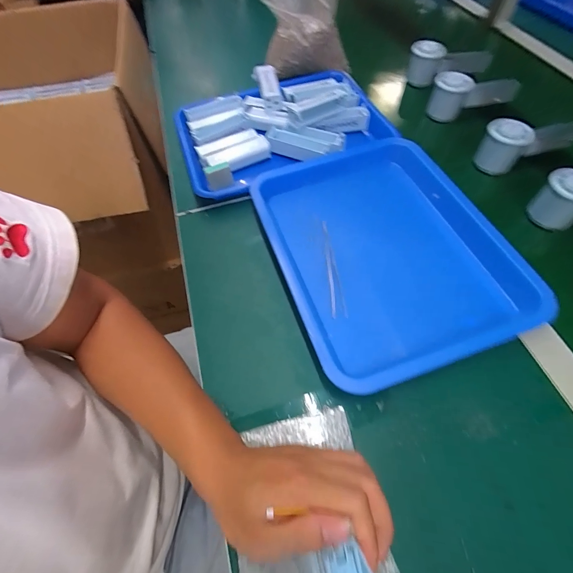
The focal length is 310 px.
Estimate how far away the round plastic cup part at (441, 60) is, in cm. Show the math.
Edges: (410, 49), (491, 62)
Physical span ~ 16.0 cm
Span in pixels = sqrt((491 - 410)**2 + (62 - 49)**2) = 82 px
Depth = focal length * physical span / span in pixels = 310 * 16.0 / 82 = 60.5 cm
